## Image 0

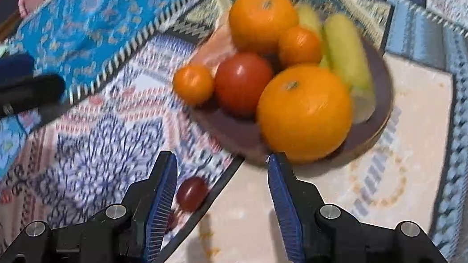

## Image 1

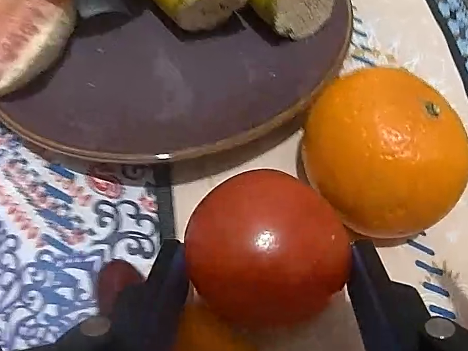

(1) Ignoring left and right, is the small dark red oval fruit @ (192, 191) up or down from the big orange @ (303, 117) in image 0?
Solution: down
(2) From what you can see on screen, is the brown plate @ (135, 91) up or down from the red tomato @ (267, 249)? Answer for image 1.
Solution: up
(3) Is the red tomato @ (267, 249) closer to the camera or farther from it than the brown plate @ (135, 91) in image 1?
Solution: closer
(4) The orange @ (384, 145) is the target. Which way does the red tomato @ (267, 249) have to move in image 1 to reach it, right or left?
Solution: right
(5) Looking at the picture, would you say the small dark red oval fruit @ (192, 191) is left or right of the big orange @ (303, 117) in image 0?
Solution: left
